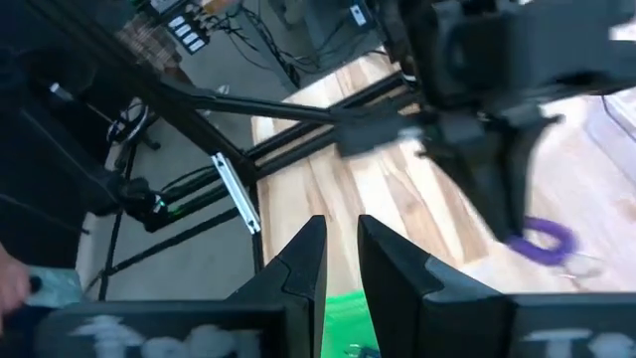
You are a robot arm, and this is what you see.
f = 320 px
> Would you say the spot at <504, 147> lies more than 4 inches from where the camera is? (Y/N)
Y
> Relative to the camera, is the spot at <501, 137> farther off than the spot at <105, 279>? (Y/N)
N
> Depth reading at the spot at <494, 72>? (in inches) Tell me briefly.
5.9 inches or so.
> The spot at <610, 103> — depth? (in inches) Tell me briefly.
Its depth is about 16.2 inches.
> Please tell me whether the spot at <386, 152> or the spot at <275, 69> is farther from the camera. Tell me briefly.
the spot at <275, 69>
